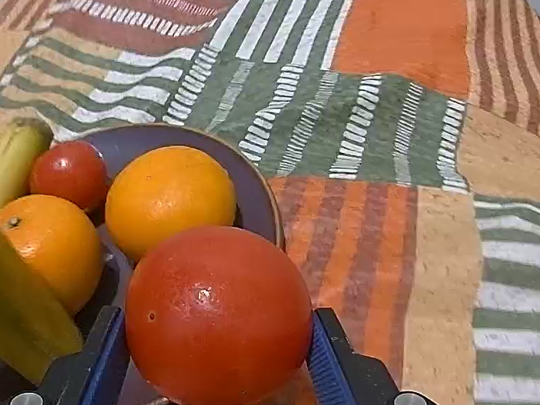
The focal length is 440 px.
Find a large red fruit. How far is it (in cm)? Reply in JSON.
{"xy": [218, 315], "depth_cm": 9.6}
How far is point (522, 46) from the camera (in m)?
0.33
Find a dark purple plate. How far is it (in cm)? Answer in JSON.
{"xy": [256, 182], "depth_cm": 23.3}
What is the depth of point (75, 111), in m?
0.33
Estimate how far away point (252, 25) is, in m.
0.36
